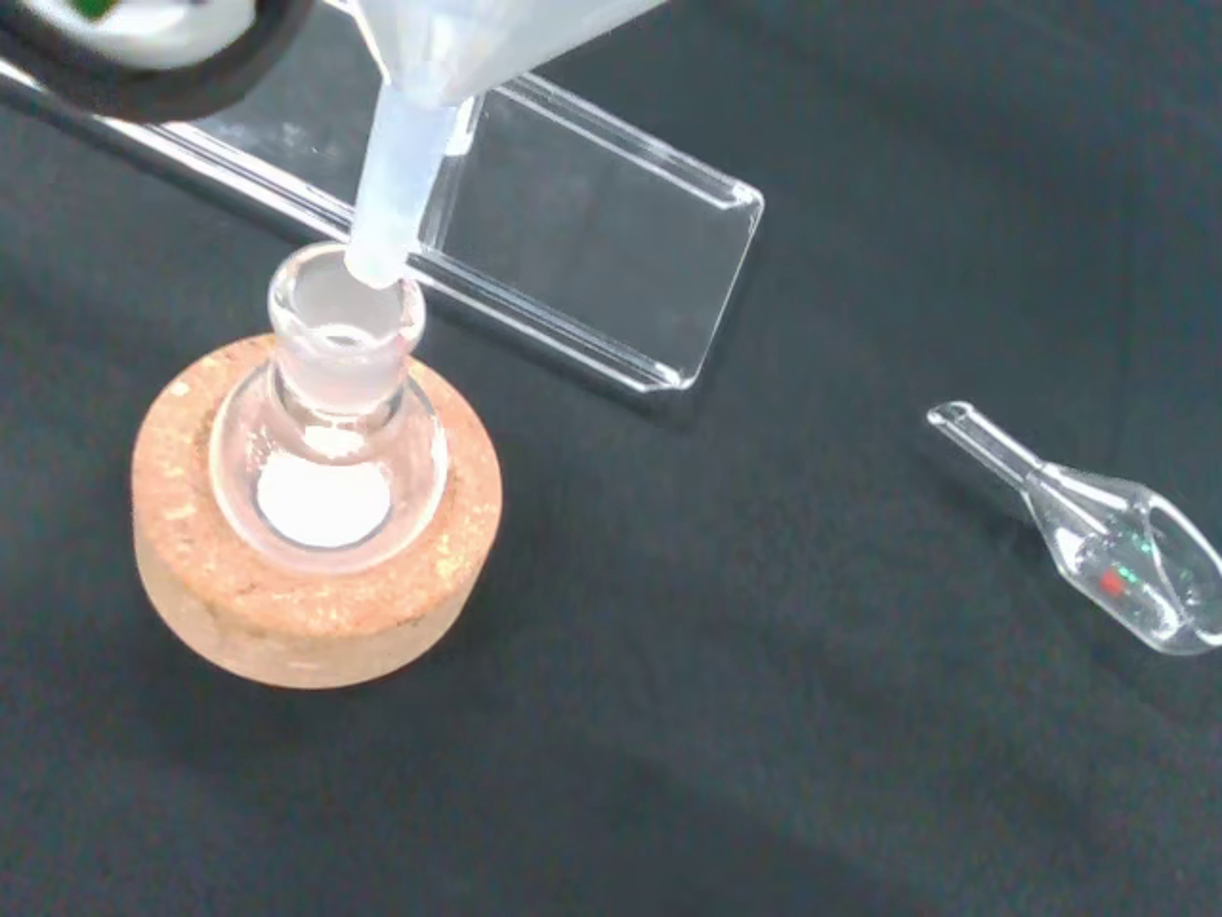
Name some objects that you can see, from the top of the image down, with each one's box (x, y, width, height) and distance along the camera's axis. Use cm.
1. clear plastic tray: [80, 2, 684, 392]; 36.6 cm
2. clear glass flask: [210, 243, 237, 332]; 24.7 cm
3. pear-shaped glass flask: [928, 401, 294, 254]; 35.2 cm

